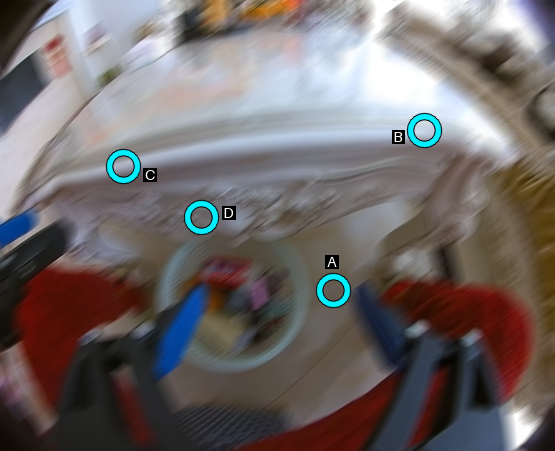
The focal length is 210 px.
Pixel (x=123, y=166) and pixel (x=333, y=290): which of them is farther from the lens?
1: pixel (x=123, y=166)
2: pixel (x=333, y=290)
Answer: 2
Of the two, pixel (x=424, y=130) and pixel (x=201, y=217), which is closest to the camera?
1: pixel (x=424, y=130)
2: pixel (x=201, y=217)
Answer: 1
